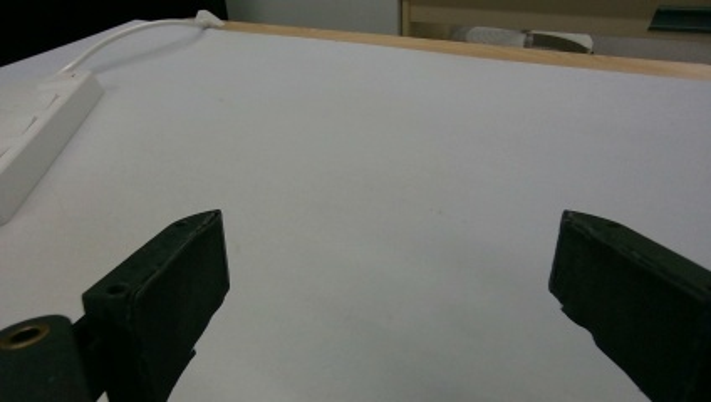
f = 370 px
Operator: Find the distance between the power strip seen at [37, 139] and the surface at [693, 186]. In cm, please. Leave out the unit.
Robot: 45.2
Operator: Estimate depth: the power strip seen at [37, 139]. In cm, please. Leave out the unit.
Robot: 28.3
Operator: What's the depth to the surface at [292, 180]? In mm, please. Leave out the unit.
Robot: 249
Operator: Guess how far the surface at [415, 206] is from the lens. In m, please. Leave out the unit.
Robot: 0.219
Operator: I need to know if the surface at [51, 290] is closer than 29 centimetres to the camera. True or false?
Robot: true
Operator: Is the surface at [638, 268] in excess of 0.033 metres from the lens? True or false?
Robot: true
